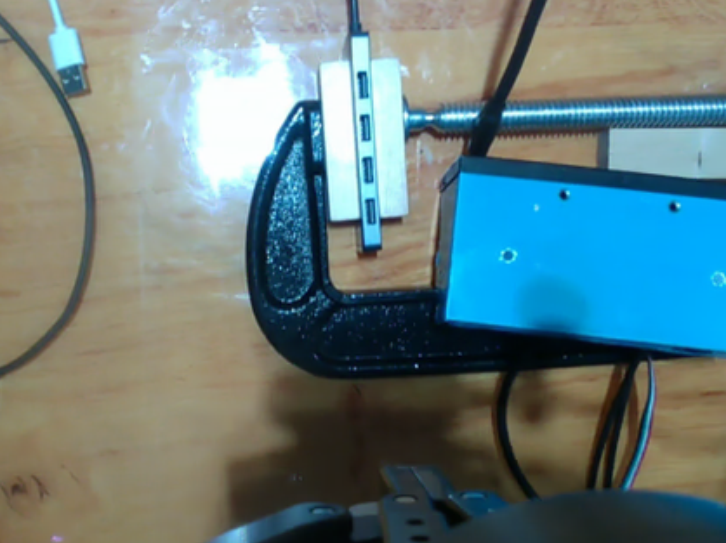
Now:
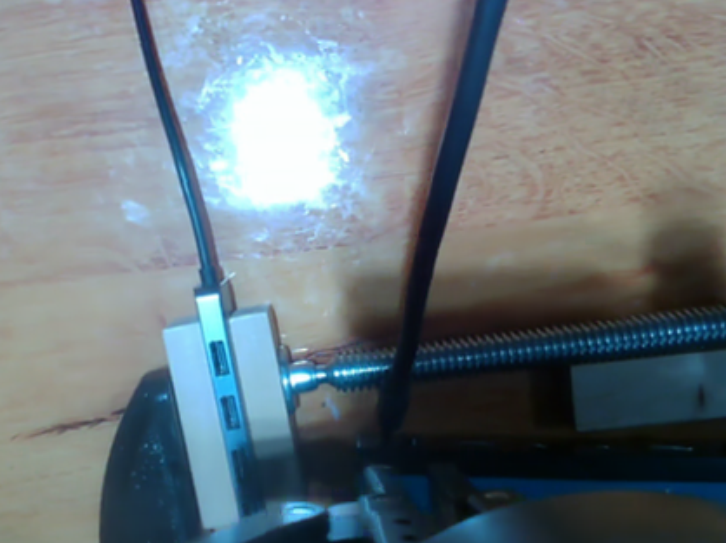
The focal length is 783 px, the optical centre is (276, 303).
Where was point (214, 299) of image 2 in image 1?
[365, 40]
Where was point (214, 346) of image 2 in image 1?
[360, 75]
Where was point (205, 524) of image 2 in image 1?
[333, 217]
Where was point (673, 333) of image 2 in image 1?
[684, 112]
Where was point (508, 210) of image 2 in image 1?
[574, 16]
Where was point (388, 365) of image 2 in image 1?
[479, 113]
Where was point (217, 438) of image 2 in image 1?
[352, 148]
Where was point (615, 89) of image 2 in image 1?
out of view
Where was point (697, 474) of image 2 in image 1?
[697, 191]
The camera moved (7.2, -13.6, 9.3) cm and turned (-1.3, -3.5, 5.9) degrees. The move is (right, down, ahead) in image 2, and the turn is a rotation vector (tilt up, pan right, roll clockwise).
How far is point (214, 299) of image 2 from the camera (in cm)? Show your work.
In image 1: (365, 40)
Lens distortion: small
Corrected for the turn = (365, 40) rotated by (1.3, 3.5, -5.9) degrees = (386, 8)
Shift in y = 8 − 299 = -291 px
Pixels from centre = 8 − 303 = -295 px
Depth = (focal length × move down − pixels from centre × move ahead) ÷ shift = (783 × (-13.6) − (-295) × 9.3) ÷ (-291) = (-10648.8 − (-2743.5)) ÷ (-291) = -7905.3 ÷ (-291) = 27.2 cm
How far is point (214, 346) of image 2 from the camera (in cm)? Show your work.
In image 1: (360, 75)
Lens distortion: small
Corrected for the turn = (360, 75) rotated by (1.3, 3.5, -5.9) degrees = (384, 44)
Shift in y = 44 − 346 = -302 px
Pixels from centre = 44 − 303 = -259 px
Depth = (focal length × move down − pixels from centre × move ahead) ÷ shift = (783 × (-13.6) − (-259) × 9.3) ÷ (-302) = (-10648.8 − (-2408.7)) ÷ (-302) = -8240.1 ÷ (-302) = 27.3 cm
